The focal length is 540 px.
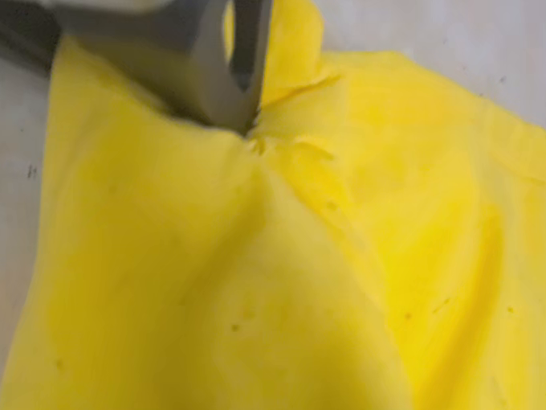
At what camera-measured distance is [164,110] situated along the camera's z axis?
108 mm

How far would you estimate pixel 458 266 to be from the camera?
22.7 centimetres

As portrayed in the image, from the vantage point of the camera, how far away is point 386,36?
0.861 ft

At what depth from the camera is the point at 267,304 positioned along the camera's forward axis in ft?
0.327

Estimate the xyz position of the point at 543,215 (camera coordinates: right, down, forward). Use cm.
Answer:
(12.3, 0.8, 28.3)

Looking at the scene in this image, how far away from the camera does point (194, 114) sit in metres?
0.110

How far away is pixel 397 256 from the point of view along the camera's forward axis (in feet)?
0.674

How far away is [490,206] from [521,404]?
0.253 ft

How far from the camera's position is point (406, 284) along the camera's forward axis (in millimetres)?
208

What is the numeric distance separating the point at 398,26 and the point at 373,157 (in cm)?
8.7

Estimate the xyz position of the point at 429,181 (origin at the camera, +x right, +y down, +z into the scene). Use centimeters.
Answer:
(5.6, -0.6, 22.1)

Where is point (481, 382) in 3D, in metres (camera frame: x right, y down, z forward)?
(0.077, 0.064, 0.212)

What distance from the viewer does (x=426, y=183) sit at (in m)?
0.220

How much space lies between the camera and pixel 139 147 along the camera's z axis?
4.03 inches
